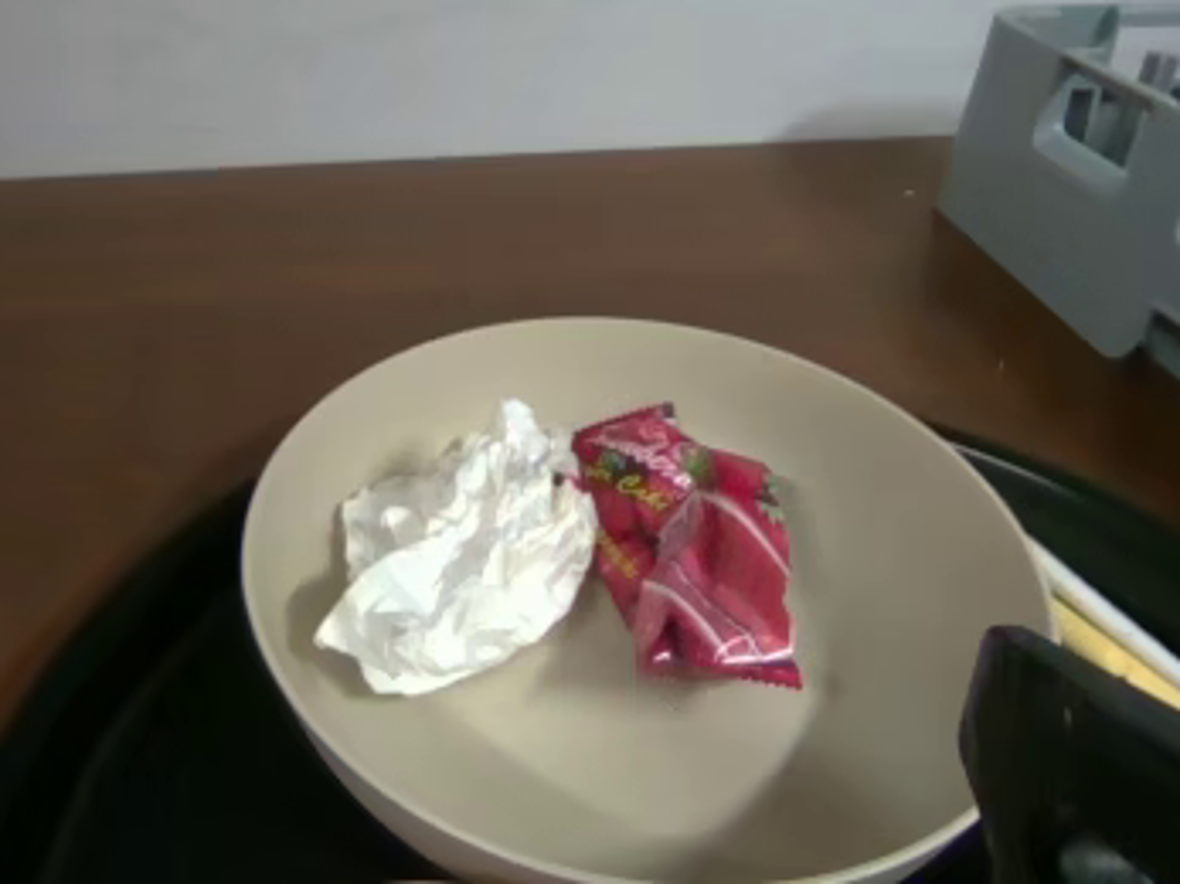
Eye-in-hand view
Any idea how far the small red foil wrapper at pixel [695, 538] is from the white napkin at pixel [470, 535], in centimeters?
6.4 centimeters

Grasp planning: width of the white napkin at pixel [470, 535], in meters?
0.054 meters

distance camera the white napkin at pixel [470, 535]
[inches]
11.3 inches

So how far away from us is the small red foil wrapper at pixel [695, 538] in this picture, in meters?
0.302 meters

